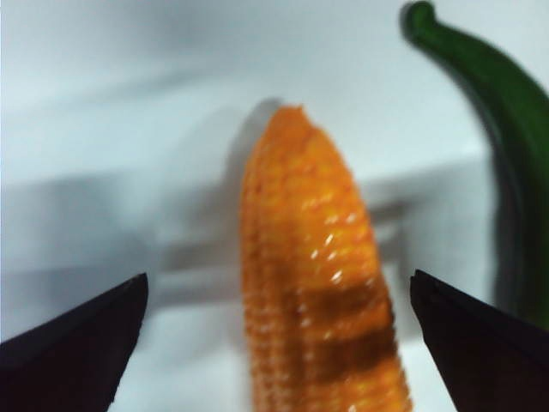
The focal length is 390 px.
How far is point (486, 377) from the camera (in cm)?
9.4
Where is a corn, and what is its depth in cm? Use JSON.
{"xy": [317, 293], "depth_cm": 10.8}
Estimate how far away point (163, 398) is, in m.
0.154
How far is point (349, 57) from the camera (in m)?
0.147
